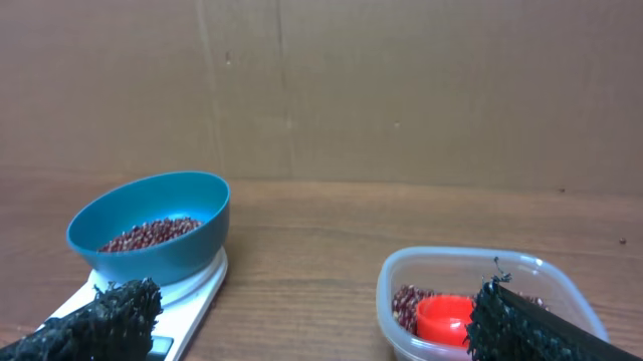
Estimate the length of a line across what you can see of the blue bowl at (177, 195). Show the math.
True size ≈ 16.2 cm
Opposite edges: (68, 228), (227, 228)
Size in the image = 227 - 68 = 159 px
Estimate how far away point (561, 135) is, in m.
0.511
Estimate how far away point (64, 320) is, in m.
0.066
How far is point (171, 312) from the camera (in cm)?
32.7
